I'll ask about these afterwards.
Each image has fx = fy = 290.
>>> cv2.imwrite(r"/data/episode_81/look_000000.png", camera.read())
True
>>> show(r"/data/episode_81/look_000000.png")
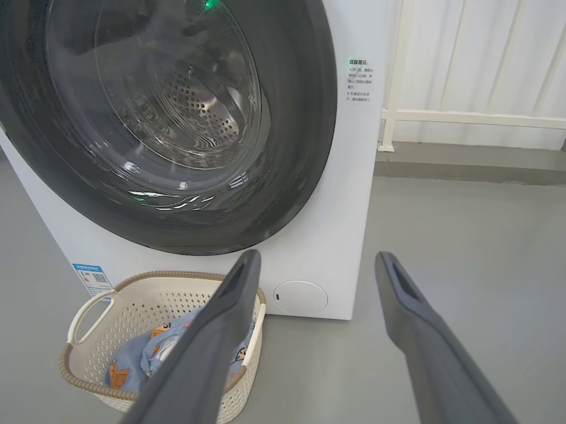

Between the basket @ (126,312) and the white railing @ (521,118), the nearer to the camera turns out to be the basket.
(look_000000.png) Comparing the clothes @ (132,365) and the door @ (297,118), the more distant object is the clothes.
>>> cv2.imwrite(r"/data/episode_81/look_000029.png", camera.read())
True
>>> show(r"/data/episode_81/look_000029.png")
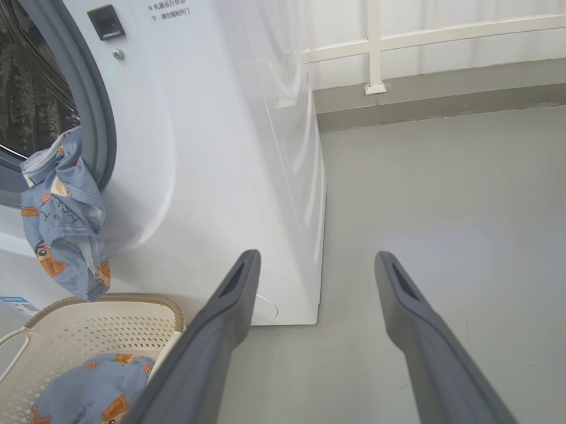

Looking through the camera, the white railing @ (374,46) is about 83.4 centimetres away.
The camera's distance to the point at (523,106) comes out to 80.5 centimetres.
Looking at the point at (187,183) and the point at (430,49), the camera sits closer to the point at (187,183).
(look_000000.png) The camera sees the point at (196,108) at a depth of 42.9 centimetres.
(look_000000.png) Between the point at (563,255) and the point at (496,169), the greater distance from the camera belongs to the point at (496,169).
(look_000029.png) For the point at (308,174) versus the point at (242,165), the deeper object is the point at (308,174).
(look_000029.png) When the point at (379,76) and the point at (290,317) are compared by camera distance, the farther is the point at (379,76).
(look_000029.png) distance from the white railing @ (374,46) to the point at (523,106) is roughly 48.9 centimetres
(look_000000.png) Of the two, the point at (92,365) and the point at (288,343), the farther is the point at (288,343).
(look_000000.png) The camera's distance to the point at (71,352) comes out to 42.9 centimetres.
